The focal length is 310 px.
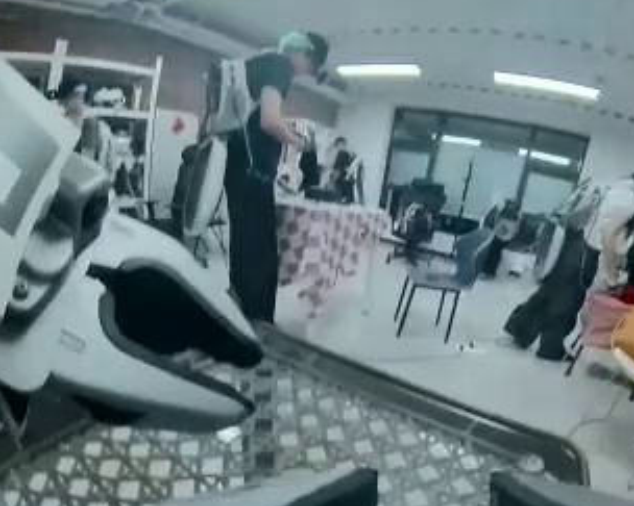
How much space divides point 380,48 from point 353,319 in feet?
13.00

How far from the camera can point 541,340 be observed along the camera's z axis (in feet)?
5.99

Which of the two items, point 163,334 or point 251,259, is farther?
point 251,259

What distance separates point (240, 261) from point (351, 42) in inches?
161.52

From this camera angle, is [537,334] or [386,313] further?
[386,313]

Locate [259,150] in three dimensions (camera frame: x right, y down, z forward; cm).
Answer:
(-26.8, -45.9, 148.8)

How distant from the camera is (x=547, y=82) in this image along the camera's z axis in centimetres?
288.5

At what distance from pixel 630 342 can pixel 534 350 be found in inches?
45.77

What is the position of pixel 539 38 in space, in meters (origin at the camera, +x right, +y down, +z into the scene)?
(2.105, -2.463, 2.561)

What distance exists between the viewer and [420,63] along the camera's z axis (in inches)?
168.12

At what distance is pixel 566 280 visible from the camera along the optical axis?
1.63 m

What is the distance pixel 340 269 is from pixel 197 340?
1854 mm

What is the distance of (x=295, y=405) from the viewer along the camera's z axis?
43.2 cm

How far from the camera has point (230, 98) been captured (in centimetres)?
140.1

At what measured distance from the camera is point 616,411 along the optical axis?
1124 mm

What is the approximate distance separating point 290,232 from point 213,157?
56.8cm

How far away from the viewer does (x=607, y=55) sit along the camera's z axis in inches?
84.87

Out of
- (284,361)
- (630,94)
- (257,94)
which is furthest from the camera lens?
(630,94)

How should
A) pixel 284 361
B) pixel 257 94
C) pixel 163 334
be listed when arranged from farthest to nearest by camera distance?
1. pixel 257 94
2. pixel 284 361
3. pixel 163 334

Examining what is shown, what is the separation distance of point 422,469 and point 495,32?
13.521 ft

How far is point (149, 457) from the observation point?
0.33 metres

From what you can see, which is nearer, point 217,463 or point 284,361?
point 217,463

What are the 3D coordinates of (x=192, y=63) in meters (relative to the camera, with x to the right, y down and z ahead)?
(-1.806, -2.579, 4.272)
